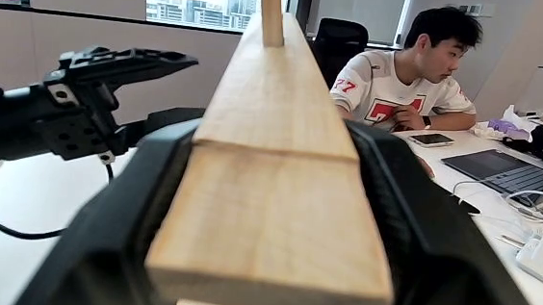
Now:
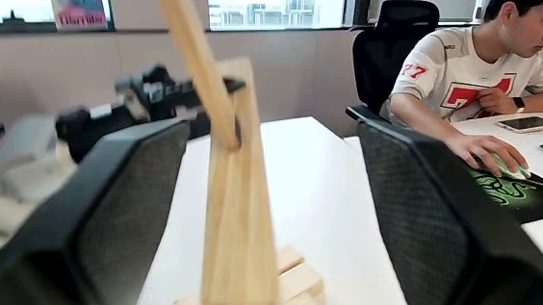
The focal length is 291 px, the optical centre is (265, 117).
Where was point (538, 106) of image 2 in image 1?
[441, 125]
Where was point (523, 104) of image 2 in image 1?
[429, 122]
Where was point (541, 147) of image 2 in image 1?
[442, 160]
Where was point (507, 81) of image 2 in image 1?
[419, 101]
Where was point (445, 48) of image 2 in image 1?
[372, 68]
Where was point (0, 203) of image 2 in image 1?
out of view
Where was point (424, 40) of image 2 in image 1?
[354, 59]
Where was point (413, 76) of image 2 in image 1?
[344, 90]
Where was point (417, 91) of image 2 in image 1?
[346, 104]
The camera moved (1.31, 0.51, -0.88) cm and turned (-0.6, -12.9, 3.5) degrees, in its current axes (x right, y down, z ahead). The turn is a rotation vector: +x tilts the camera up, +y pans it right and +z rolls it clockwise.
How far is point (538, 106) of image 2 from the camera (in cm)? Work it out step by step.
In image 1: (441, 125)
Lens distortion: small
Corrected for the turn = (441, 125) rotated by (0.6, 12.9, -3.5) degrees = (547, 108)
Parallax in x = 547 − 538 = 9 px, too small to triangulate
Depth by eye ≈ 102.4 cm
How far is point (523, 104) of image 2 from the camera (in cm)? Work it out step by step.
In image 1: (429, 122)
Lens distortion: small
Corrected for the turn = (429, 122) rotated by (0.6, 12.9, -3.5) degrees = (530, 106)
Parallax in x = 530 − 523 = 7 px, too small to triangulate
Depth by eye ≈ 103.5 cm
